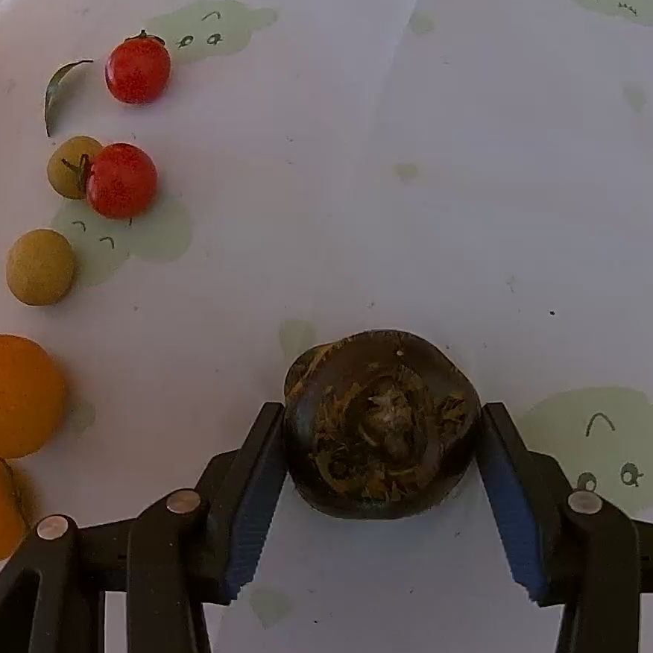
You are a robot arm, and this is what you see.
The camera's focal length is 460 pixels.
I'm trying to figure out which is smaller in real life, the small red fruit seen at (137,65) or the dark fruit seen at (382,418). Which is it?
the small red fruit
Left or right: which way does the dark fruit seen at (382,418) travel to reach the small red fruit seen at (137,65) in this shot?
left
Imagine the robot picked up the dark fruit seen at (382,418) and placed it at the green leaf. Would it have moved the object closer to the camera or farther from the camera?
farther
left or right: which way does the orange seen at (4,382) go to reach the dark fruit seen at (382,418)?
right
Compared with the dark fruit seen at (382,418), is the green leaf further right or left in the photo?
left
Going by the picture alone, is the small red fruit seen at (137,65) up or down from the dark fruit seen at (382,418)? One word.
up
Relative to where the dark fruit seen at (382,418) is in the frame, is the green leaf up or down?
up
